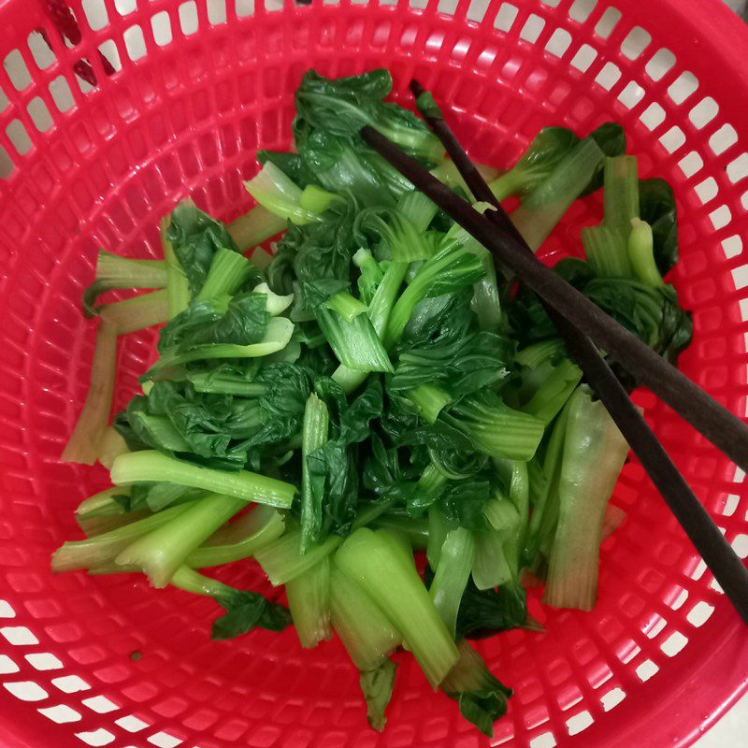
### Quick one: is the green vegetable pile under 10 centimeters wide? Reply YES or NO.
NO.

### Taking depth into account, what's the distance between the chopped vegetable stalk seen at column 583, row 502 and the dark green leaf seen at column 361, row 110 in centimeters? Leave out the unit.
12.9

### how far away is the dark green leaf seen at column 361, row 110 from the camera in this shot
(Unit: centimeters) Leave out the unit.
28.9

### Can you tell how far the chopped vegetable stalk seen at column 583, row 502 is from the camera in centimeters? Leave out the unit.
26.2

